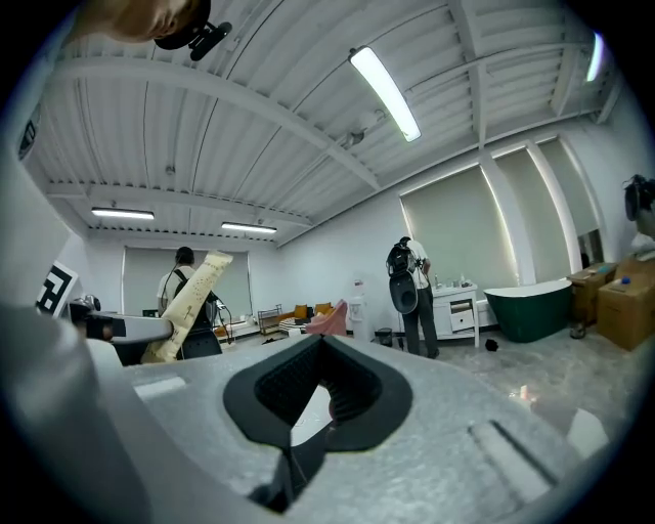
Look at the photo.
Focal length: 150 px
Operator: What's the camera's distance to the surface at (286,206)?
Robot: about 315.1 centimetres
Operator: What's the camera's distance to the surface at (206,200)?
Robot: about 219.6 centimetres
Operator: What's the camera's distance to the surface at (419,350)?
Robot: about 160.6 centimetres
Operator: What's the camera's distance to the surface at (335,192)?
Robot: about 298.8 centimetres
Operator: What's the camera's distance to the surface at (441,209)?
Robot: about 222.6 centimetres
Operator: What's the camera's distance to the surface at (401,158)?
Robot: about 214.4 centimetres
